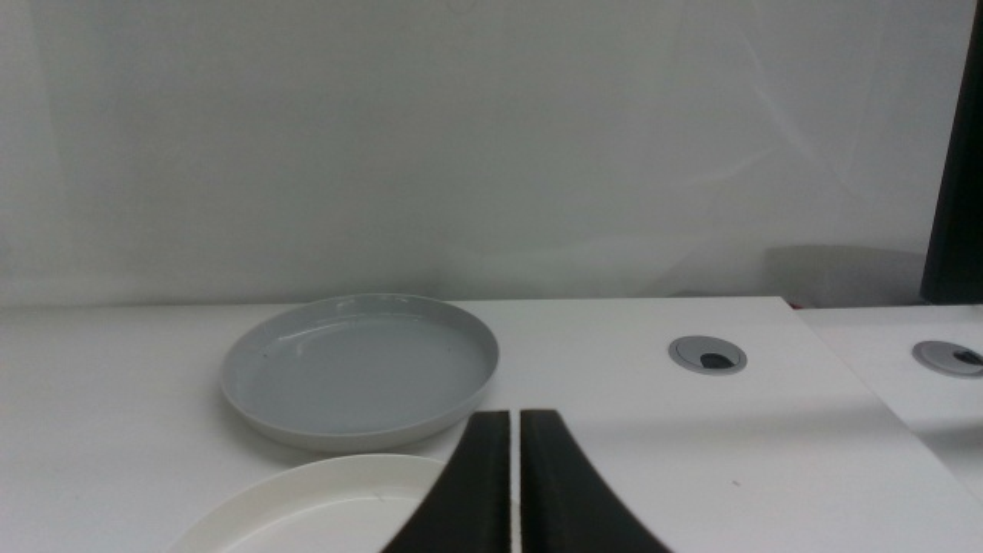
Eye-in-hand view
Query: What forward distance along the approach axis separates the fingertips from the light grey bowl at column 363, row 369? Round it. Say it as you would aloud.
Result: Thirty-four centimetres.
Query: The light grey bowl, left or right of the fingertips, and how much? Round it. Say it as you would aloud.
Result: Left: ten centimetres.
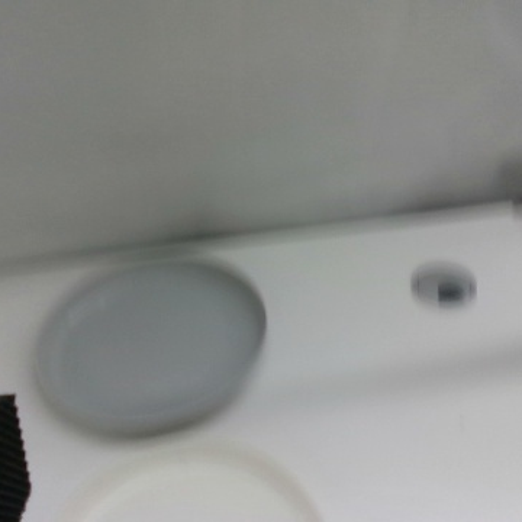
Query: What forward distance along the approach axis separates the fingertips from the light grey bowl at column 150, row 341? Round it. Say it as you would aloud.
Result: Thirty-eight centimetres.
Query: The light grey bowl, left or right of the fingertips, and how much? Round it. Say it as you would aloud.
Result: Left: eleven centimetres.
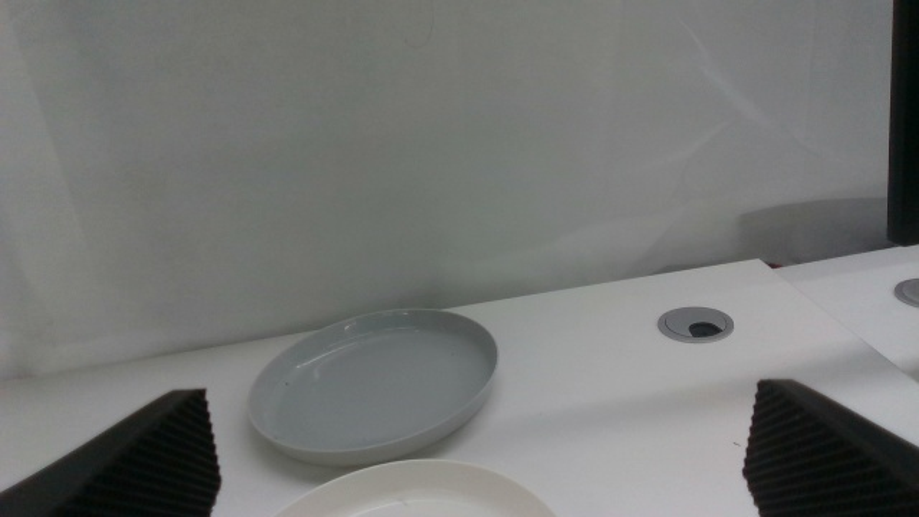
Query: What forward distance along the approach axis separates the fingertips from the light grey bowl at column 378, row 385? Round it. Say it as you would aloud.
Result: Thirty-three centimetres.
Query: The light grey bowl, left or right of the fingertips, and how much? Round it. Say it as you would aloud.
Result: Left: seven centimetres.
